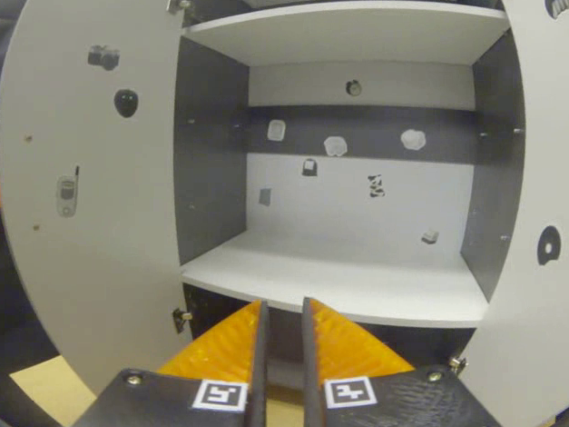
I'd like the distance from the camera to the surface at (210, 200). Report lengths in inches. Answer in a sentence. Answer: Looking through the camera, the surface at (210, 200) is about 20.9 in away.
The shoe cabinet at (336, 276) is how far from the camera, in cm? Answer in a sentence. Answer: The shoe cabinet at (336, 276) is at a depth of 46.6 cm.
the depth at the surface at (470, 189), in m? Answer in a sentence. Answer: The range from the camera to the surface at (470, 189) is 0.500 m.
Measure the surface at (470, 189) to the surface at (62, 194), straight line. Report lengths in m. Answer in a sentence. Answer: A straight line from the surface at (470, 189) to the surface at (62, 194) would be 0.654 m long.
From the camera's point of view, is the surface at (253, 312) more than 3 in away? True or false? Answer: True
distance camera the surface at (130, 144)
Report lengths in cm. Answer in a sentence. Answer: The z-distance from the camera to the surface at (130, 144) is 30.0 cm.
